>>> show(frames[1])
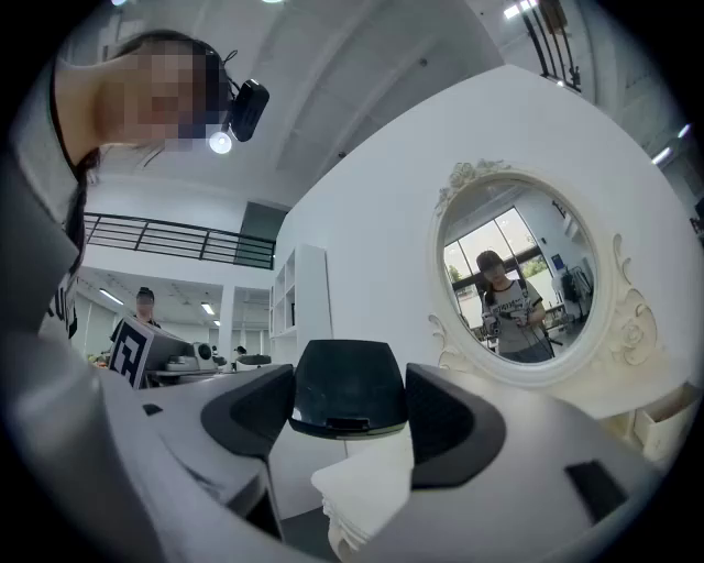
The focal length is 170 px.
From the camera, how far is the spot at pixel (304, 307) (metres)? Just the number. 1.057
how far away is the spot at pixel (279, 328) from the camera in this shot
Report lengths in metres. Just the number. 1.408
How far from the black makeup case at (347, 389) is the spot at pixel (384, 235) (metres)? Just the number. 0.785
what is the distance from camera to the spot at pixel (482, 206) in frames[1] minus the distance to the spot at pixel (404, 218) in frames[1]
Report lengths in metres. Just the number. -0.271
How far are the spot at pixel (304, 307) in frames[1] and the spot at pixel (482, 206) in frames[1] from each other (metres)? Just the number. 1.058
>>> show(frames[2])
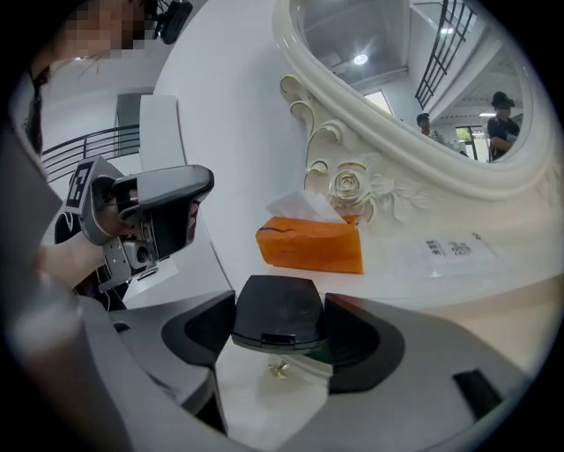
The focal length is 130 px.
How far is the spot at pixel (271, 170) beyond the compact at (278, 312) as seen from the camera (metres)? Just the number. 0.221
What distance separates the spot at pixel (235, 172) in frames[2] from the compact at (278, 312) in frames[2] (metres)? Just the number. 0.415
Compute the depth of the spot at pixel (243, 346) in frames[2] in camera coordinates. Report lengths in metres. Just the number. 0.080
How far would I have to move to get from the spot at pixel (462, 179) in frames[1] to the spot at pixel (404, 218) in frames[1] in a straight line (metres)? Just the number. 0.302
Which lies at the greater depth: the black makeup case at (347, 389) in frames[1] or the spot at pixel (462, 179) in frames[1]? spot at pixel (462, 179) in frames[1]
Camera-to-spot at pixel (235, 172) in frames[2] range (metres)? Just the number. 0.399
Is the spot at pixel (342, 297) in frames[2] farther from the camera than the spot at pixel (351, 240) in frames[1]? no
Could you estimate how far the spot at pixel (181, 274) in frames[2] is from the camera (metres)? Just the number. 0.688
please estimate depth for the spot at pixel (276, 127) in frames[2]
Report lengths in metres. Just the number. 0.259
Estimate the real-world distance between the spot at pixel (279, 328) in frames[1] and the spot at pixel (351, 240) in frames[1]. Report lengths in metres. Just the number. 1.020
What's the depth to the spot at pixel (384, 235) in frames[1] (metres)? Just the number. 0.804
